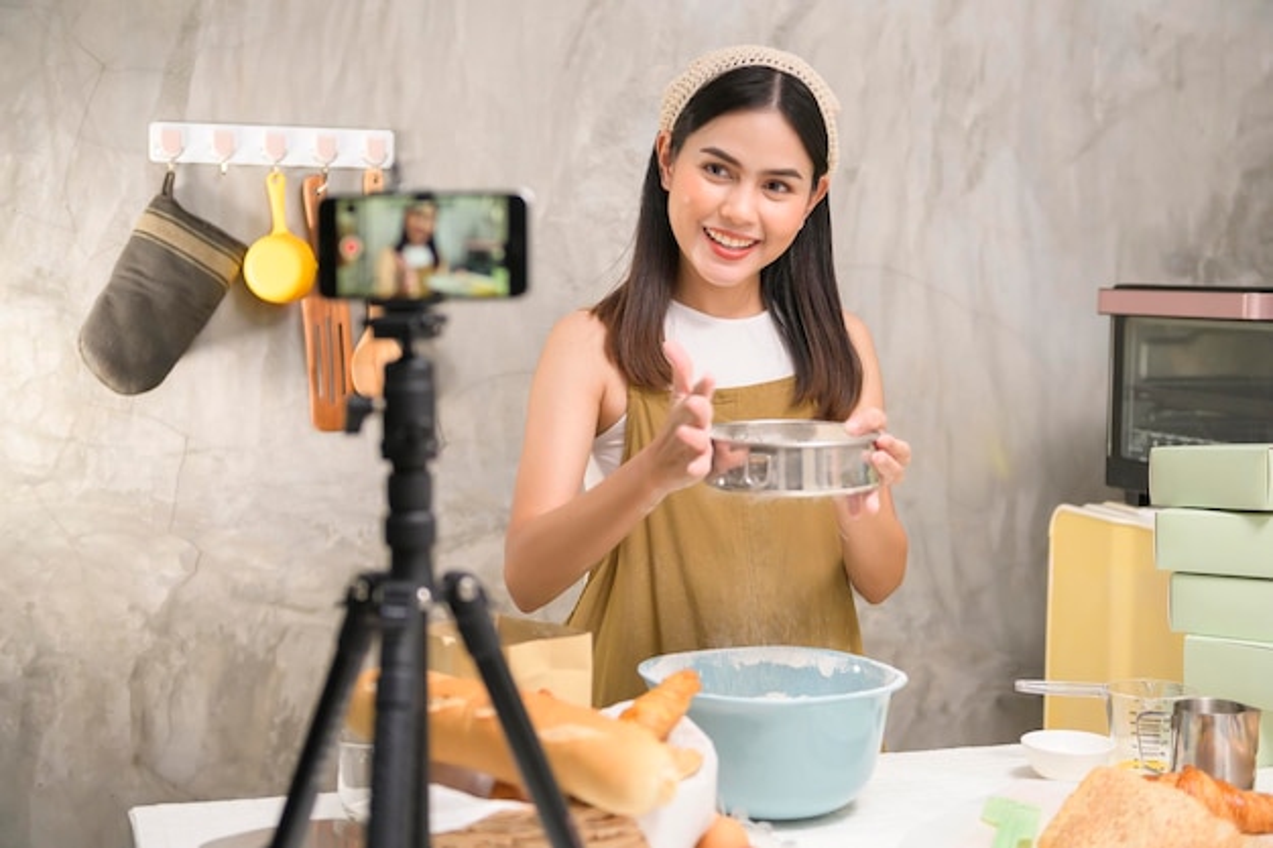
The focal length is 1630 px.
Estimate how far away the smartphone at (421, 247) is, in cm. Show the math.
Edges: (317, 249), (528, 243)
Real span across the line of sight ≈ 11.8 cm
Span in the image = √((528 − 317)² + (249 − 243)²) = 211 px
Distance from the camera = focal length × real span / span in the image = 1630 × 11.8 / 211 = 91.2 cm
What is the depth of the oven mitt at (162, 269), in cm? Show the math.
Edges: (204, 219), (105, 387)
Real span across the line of sight ≈ 32.4 cm
Span in the image = √((204 − 105)² + (387 − 219)²) = 195 px
Distance from the camera = focal length × real span / span in the image = 1630 × 32.4 / 195 = 270.8 cm
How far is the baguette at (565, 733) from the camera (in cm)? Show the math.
Edges: (434, 709), (679, 782)
Real span across the line of sight ≈ 19.0 cm
Span in the image = √((679 − 434)² + (782 − 709)²) = 256 px
Distance from the camera = focal length × real span / span in the image = 1630 × 19.0 / 256 = 121.0 cm
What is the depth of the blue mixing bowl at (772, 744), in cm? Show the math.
Edges: (641, 679), (908, 679)
Real span across the line of sight ≈ 24.1 cm
Span in the image = 908 − 641 = 267 px
Distance from the camera = focal length × real span / span in the image = 1630 × 24.1 / 267 = 147.1 cm
